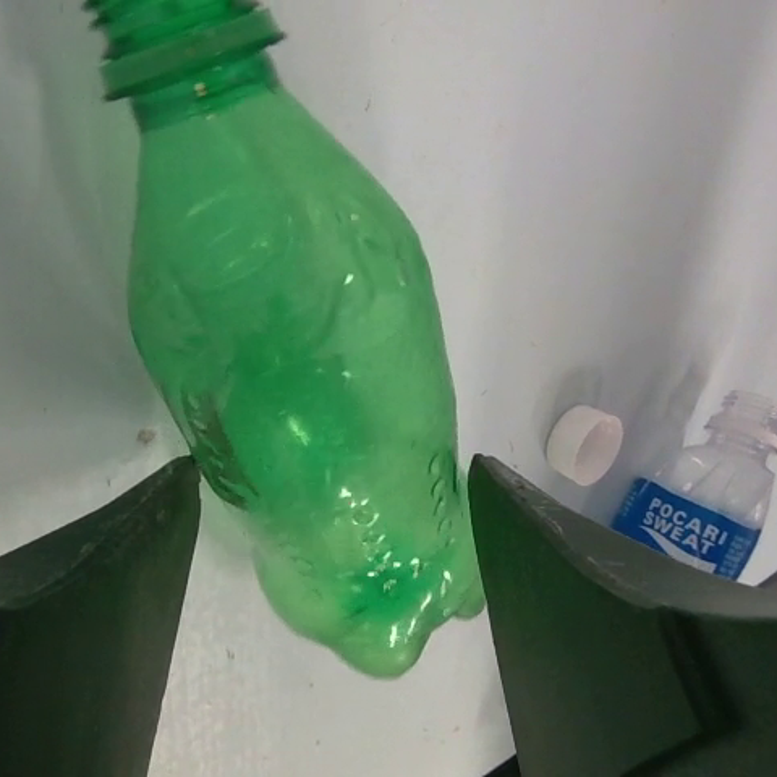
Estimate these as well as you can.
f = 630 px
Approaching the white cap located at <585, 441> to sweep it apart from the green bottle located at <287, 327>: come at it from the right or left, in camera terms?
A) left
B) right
A)

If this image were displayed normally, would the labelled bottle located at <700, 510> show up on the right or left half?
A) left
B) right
B)

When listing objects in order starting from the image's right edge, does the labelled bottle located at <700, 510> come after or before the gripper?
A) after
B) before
B)

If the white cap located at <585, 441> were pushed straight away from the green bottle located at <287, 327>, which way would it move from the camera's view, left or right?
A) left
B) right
B)

